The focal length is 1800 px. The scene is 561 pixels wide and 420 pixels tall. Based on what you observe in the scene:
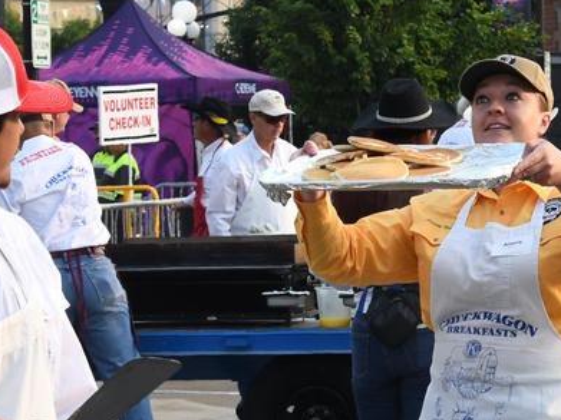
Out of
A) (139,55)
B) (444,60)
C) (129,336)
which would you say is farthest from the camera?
(444,60)

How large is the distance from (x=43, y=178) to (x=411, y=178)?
191 inches

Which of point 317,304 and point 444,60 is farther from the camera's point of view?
point 444,60

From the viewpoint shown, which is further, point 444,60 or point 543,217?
point 444,60

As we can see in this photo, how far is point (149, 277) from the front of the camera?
31.7 feet

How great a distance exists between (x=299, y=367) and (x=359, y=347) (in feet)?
9.59

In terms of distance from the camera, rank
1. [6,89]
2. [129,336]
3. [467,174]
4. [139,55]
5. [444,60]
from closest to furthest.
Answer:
[6,89] → [467,174] → [129,336] → [139,55] → [444,60]

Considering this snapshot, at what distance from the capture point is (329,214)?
5.06m

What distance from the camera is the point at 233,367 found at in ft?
31.3

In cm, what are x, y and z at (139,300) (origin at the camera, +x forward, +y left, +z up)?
(977, 77, -49)

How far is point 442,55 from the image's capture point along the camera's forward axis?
29.8m

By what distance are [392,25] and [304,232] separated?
83.9ft

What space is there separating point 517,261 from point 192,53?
20.7 m

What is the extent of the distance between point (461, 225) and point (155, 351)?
4.62 meters

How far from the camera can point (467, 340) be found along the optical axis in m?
4.92

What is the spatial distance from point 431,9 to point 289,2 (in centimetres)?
269

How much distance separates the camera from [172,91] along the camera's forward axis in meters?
23.7

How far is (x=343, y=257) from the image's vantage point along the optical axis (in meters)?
5.15

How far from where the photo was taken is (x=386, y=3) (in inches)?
1178

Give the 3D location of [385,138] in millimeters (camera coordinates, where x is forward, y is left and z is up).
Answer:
(6912, -402, 275)

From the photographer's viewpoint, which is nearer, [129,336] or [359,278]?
[359,278]

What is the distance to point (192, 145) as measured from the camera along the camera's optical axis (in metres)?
24.0

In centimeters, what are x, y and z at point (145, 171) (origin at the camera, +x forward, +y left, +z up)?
(2382, 179, 51)
